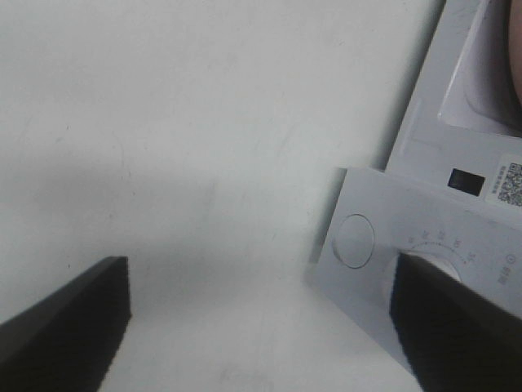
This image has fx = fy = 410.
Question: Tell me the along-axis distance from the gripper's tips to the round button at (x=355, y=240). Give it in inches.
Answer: 5.6

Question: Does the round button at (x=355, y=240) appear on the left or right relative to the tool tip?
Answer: right

